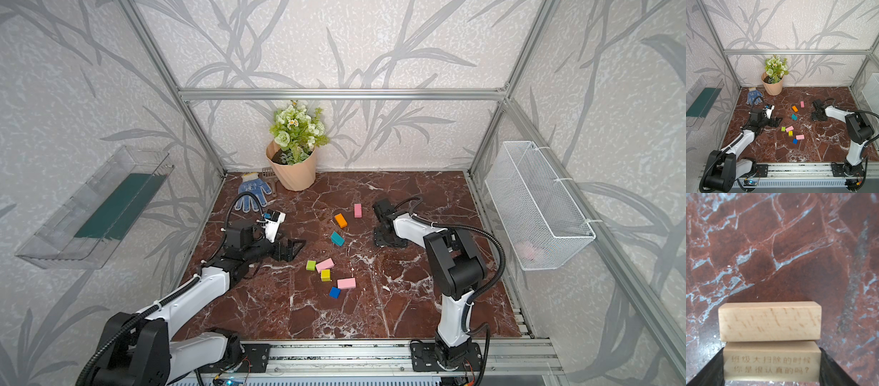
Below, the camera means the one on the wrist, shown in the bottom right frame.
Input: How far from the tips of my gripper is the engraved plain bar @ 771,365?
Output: 1.7 cm.
